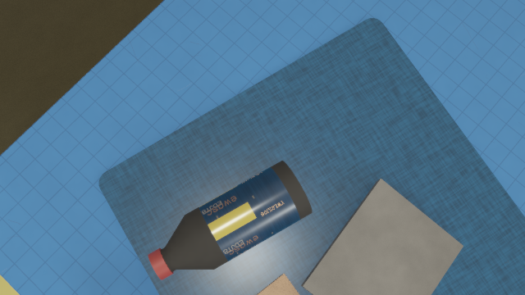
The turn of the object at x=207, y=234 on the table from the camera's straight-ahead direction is 57 deg.
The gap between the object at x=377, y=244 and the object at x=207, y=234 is 3.9 centimetres.
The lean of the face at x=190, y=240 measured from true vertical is 60 deg.
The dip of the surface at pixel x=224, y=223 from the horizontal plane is 2 deg.
